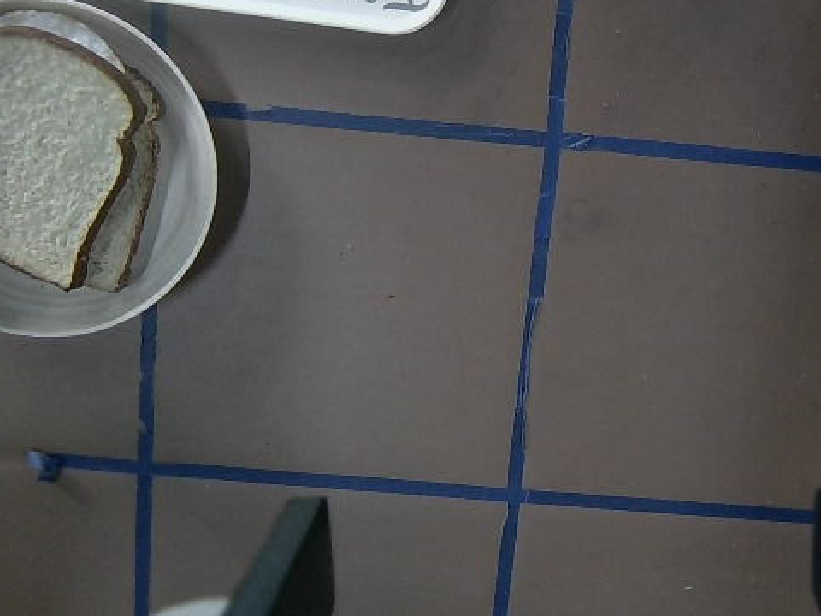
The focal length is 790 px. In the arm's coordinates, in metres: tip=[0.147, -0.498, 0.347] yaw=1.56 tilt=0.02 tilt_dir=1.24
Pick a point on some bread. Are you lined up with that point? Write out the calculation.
Bread: pixel (50, 117)
Spot straight below the gripper: (518, 261)
Gap right in the picture ≈ -0.261 m
Gap up in the picture ≈ 0.094 m
Picture right, in the arm's axes = (cos(yaw), sin(yaw)) = (cos(1.56), sin(1.56)) = (0.011, 1.000)
Picture up, in the arm's axes = (-sin(yaw), cos(yaw)) = (-1.000, 0.011)
Move = gap right × picture right + gap up × picture up = -0.261 × (0.011, 1.000) + 0.094 × (-1.000, 0.011) = (-0.097, -0.260) m
New position = tip + move = (0.147, -0.498) + (-0.097, -0.260) = (0.050, -0.758) m
Distance to move = √((-0.097)² + (-0.260)²) = 0.278 m
Lined up (within 0.02 m)? 0.278 ≥ 0.02, so no
